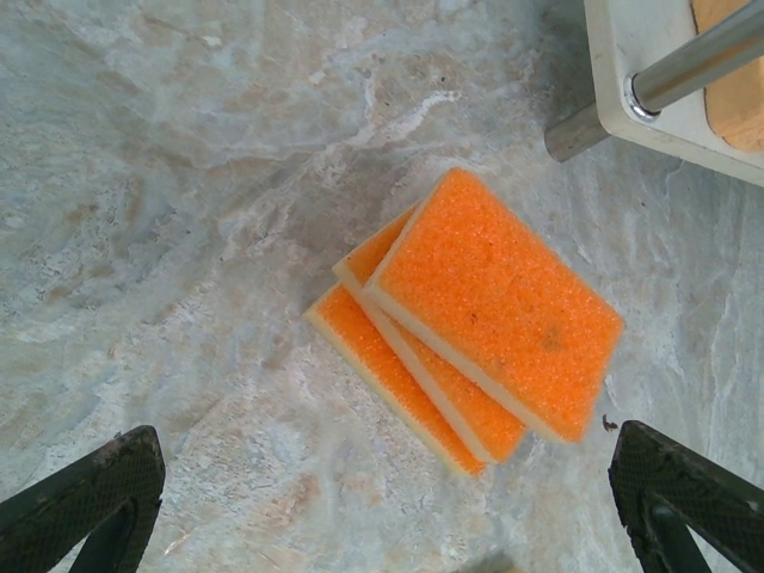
The shelf leg near (704, 54): how far in front of the fingers, along the direction the hand points? Measure in cm. Roughly is fine. Spell it out. Nineteen centimetres
Where is the shelf leg near (704, 54) left-right relative to the gripper fingers, and how far? Measure in cm. Roughly is fine. Spell it out. Right by sixteen centimetres
In the eye-in-hand camera, how far vertically is the shelf leg near (704, 54) from the gripper's approach line? Measure in cm. Roughly is fine. Spell it out. Up by seven centimetres
